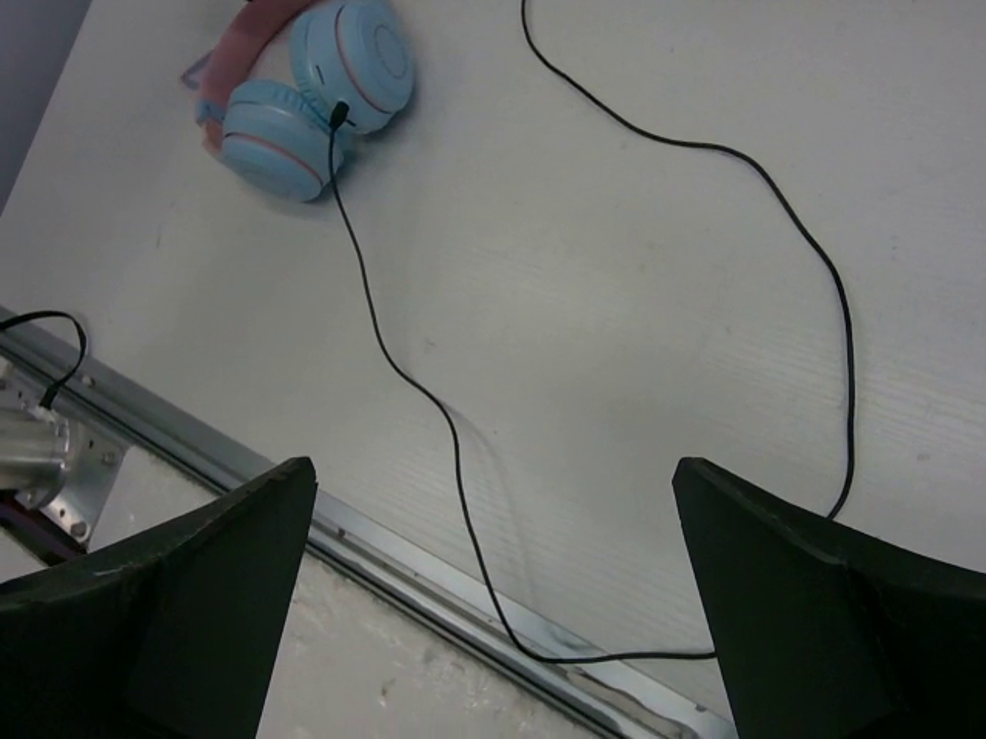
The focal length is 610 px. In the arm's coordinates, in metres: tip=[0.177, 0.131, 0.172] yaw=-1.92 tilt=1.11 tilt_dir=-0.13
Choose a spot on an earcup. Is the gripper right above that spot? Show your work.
Earcup: pixel (350, 53)
Where the gripper would land: (645, 490)
Offset right in the picture ≈ -0.147 m
Offset up in the picture ≈ 0.267 m
Picture right, in the arm's axes = (cos(yaw), sin(yaw)) = (cos(-1.92), sin(-1.92)) = (-0.342, -0.940)
Picture up, in the arm's axes = (-sin(yaw), cos(yaw)) = (0.940, -0.342)
Move = offset right × picture right + offset up × picture up = -0.147 × (-0.342, -0.940) + 0.267 × (0.940, -0.342) = (0.301, 0.047) m
Goal = tip + move = (0.177, 0.131) + (0.301, 0.047) = (0.478, 0.178) m
Distance to move = √(0.301² + 0.047²) = 0.305 m
Lined up (within 0.02 m)? 0.305 ≥ 0.02, so no
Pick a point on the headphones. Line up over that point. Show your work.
Headphones: pixel (268, 130)
Where the gripper would land: (645, 490)
Offset right in the picture ≈ -0.207 m
Offset up in the picture ≈ 0.228 m
Picture right, in the arm's axes = (cos(yaw), sin(yaw)) = (cos(-1.92), sin(-1.92)) = (-0.342, -0.940)
Picture up, in the arm's axes = (-sin(yaw), cos(yaw)) = (0.940, -0.342)
Move = offset right × picture right + offset up × picture up = -0.207 × (-0.342, -0.940) + 0.228 × (0.940, -0.342) = (0.285, 0.117) m
Goal = tip + move = (0.177, 0.131) + (0.285, 0.117) = (0.462, 0.248) m
Distance to move = √(0.285² + 0.117²) = 0.308 m
Lined up before the move (within 0.02 m)? 0.308 ≥ 0.02, so no
